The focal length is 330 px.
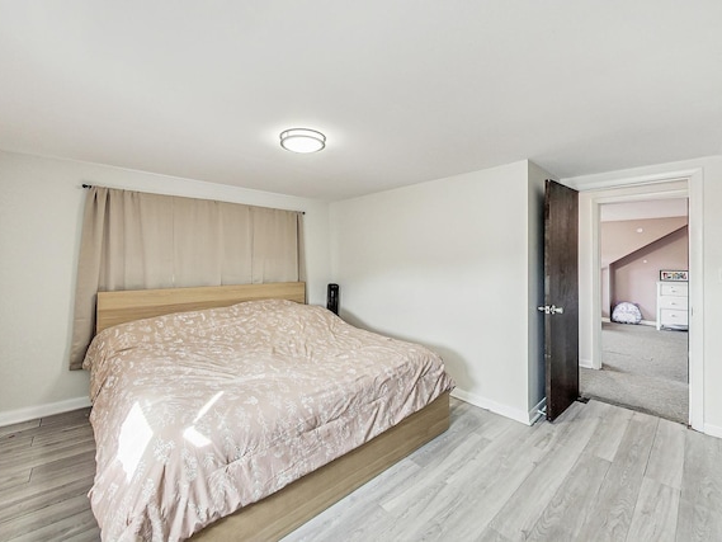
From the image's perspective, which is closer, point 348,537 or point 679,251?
point 348,537

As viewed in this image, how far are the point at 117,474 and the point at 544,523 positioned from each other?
2.06m

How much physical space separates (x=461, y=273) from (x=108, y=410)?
289 cm

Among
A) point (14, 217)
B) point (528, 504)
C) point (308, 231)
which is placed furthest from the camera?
point (308, 231)

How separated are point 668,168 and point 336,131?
275cm

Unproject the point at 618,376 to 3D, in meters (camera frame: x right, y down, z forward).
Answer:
(2.95, 1.21, 3.90)

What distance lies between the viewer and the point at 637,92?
1657mm

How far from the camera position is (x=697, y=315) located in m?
2.67

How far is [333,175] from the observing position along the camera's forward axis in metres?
3.19

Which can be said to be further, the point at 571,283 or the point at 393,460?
the point at 571,283

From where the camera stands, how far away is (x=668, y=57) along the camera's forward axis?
54.4 inches

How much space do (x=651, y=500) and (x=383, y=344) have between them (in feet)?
5.90

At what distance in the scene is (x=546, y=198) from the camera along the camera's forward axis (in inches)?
109

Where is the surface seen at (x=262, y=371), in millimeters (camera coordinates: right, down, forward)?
(-669, 671, 2156)

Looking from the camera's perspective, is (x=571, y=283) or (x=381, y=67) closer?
(x=381, y=67)

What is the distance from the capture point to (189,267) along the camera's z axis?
3305 mm

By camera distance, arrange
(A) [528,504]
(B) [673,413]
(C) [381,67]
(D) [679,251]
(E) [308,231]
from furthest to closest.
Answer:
(D) [679,251], (E) [308,231], (B) [673,413], (A) [528,504], (C) [381,67]

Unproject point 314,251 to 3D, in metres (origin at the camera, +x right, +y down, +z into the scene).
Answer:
(-0.65, -0.26, 4.43)

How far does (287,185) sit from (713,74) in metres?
3.16

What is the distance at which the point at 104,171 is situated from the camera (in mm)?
2836

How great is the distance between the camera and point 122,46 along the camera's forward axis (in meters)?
1.25

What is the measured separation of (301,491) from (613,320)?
782 cm

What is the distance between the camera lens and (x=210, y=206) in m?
3.42
